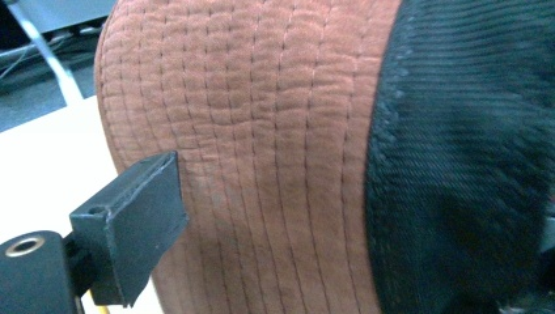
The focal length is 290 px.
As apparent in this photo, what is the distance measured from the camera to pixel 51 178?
30.0 cm

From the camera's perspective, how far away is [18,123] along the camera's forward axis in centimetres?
121.0

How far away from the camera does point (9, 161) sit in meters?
0.316

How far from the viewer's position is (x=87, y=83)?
1413 mm

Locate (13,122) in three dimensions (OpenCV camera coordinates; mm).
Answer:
(-1137, -152, 1216)

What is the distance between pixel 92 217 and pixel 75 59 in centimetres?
192.2

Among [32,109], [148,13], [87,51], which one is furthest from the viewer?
[87,51]

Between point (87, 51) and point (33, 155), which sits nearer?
point (33, 155)

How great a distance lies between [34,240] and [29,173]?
32.5cm

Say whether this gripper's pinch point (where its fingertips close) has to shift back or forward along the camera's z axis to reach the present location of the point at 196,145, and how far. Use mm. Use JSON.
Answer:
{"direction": "back", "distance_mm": 21}

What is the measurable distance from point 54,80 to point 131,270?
1.767 meters

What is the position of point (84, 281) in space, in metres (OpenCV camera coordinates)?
(-0.043, 0.028, 0.063)

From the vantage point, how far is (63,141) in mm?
334

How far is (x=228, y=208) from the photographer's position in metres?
0.092

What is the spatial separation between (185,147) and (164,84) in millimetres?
21

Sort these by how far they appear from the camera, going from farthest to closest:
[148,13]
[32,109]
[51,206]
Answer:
1. [32,109]
2. [51,206]
3. [148,13]

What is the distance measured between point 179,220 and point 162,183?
16 mm

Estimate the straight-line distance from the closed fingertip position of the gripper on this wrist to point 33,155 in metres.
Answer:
0.356

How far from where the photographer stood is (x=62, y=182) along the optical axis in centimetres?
29.7

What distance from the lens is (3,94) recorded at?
1.339m

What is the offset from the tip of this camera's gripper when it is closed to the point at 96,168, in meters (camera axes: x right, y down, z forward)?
(-0.208, 0.004, 0.195)

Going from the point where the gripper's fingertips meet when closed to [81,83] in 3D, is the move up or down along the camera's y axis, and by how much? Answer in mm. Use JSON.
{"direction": "up", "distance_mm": 381}

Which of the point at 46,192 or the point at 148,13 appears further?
the point at 46,192

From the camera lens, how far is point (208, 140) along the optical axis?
0.091 metres

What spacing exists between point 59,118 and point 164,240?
0.378m

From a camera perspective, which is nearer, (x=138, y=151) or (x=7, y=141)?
(x=138, y=151)

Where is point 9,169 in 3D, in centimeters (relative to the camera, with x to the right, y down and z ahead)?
(-29.3, 1.3, 30.9)
